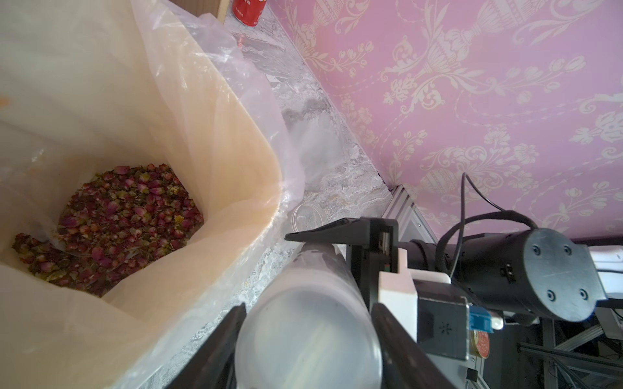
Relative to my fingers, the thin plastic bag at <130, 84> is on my left.
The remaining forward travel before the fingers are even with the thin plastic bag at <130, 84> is 17.3 cm.
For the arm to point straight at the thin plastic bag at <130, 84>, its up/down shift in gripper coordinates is 7.9 cm up.
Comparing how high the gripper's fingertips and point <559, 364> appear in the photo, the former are higher.
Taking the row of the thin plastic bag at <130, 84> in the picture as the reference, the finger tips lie below it.
